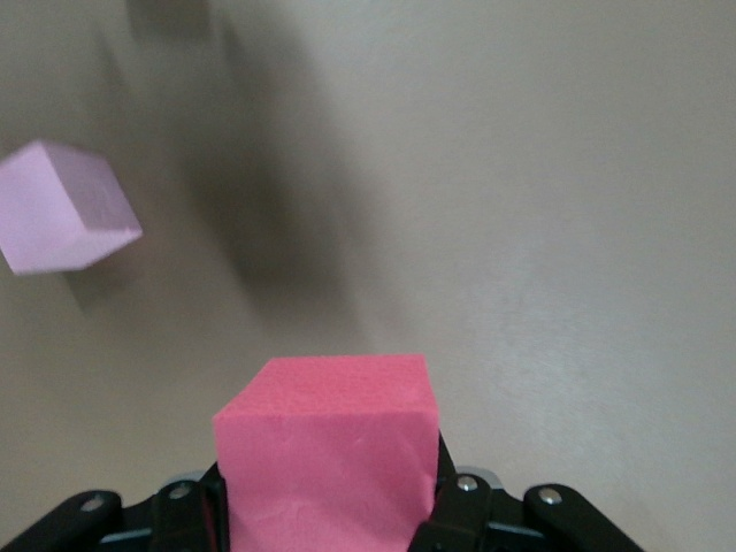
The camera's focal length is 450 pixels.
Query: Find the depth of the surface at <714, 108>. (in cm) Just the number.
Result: 27.5
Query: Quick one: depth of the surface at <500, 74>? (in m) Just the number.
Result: 0.287
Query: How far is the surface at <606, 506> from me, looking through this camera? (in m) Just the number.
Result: 0.302
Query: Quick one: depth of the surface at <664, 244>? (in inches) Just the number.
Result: 11.2
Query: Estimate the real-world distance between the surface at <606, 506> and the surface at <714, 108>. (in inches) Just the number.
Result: 10.6
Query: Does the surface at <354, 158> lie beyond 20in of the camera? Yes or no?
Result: no
